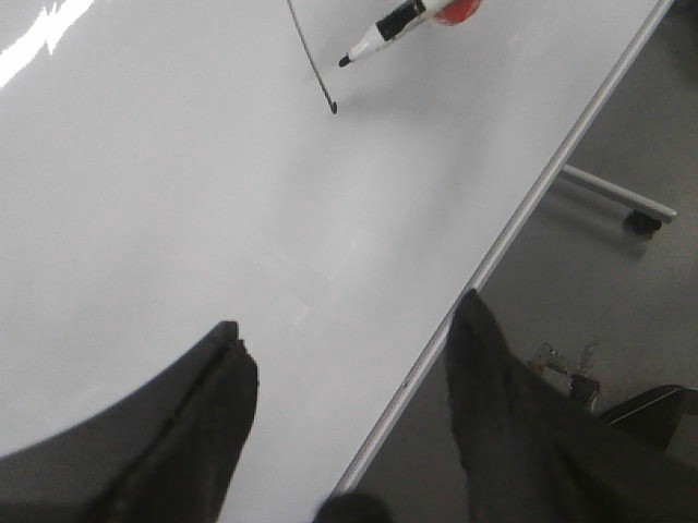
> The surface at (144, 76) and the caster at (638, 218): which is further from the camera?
the caster at (638, 218)
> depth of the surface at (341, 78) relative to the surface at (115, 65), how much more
8.4 cm
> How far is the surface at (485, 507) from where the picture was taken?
9.3 cm
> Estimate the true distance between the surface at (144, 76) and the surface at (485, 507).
27.1 cm
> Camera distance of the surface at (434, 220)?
43.1 cm
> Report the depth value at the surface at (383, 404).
43.1 cm
